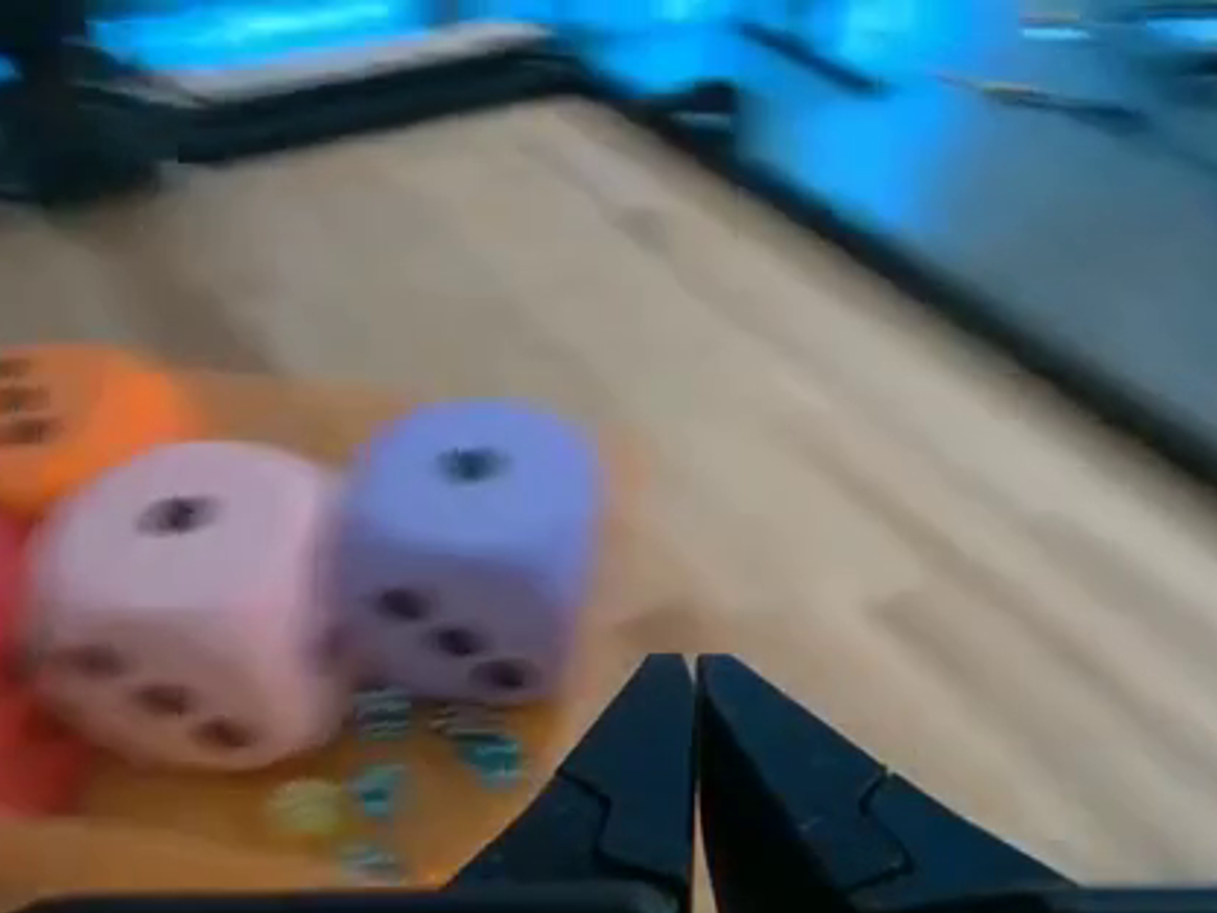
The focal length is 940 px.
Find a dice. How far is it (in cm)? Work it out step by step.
Location: (477, 479)
Edges: (451, 695), (481, 402)
Apparent span = √((481 - 451)² + (695 - 402)²) = 295 px
Real span ≈ 10.4 cm
Distance = focal length · real span / apparent span = 940 · 10.4 / 295 = 33.1 cm
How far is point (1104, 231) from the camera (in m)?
2.49
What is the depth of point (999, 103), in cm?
308.2
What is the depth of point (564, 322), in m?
0.51
